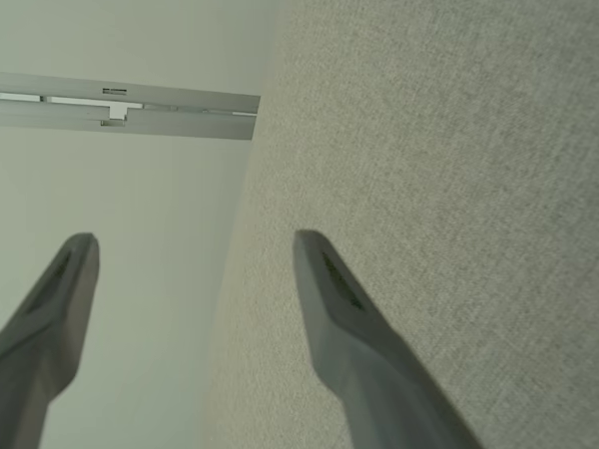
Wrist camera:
quick q: pixel (275, 296) under 60 centimeters from the cam?
Yes
From the camera, how far is pixel (273, 229)? I need it in centimetres. Tell me briefly.
Estimated at 36.3 centimeters.
what's the real distance pixel (446, 71) to pixel (21, 230)
I need it in centimetres. Tell me briefly.
Estimated: 76.6 centimeters.
